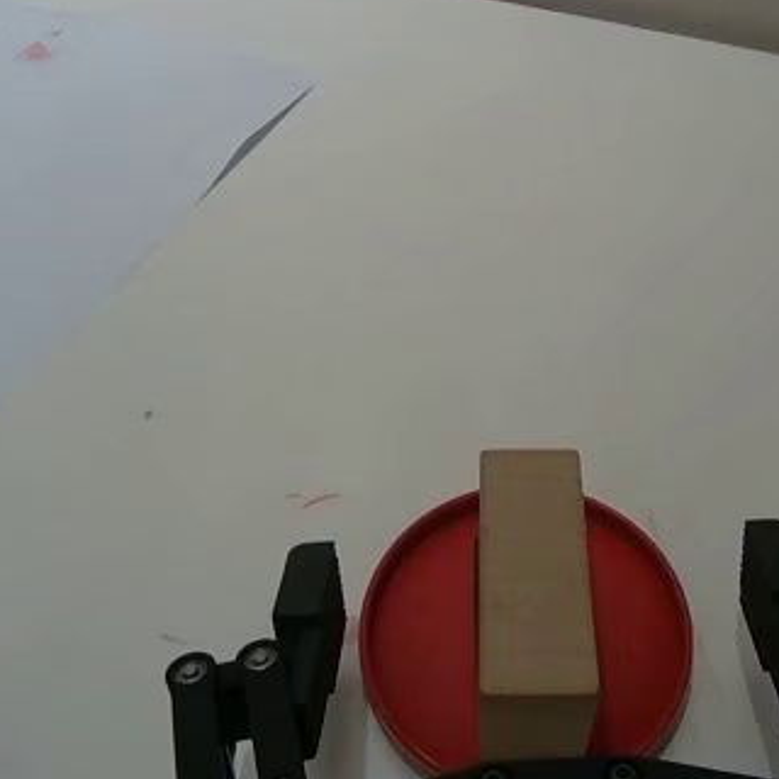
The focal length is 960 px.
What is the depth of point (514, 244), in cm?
27.8
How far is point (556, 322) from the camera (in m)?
0.258
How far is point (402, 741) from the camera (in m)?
0.172
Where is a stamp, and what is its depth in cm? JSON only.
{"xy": [541, 570], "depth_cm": 15.8}
